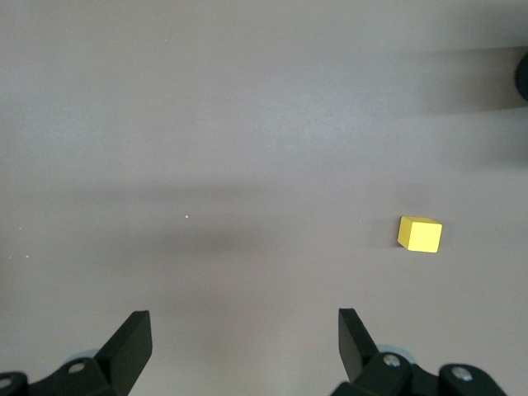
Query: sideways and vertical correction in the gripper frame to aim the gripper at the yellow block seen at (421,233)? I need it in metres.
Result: 0.270 to the right, then 0.038 down
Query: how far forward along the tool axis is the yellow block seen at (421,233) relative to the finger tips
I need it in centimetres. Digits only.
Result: 35.6
